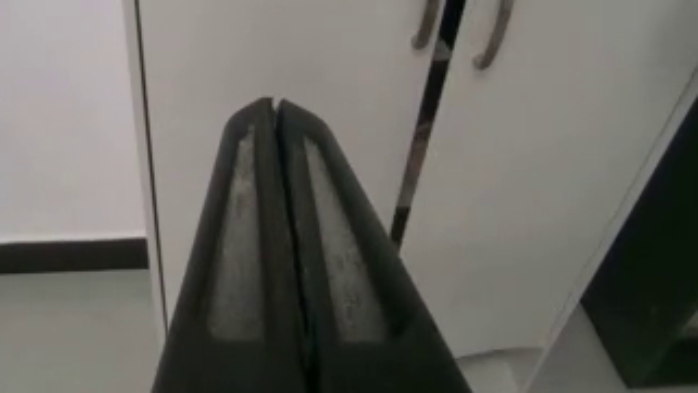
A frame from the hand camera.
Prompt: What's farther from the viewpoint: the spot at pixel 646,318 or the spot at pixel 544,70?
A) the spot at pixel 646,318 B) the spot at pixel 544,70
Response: A) the spot at pixel 646,318

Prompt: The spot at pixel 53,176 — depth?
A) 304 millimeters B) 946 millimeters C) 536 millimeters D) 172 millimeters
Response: B) 946 millimeters

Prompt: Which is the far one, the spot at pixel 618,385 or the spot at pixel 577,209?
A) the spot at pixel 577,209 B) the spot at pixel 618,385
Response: B) the spot at pixel 618,385

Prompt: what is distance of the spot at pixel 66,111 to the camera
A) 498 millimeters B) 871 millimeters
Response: B) 871 millimeters

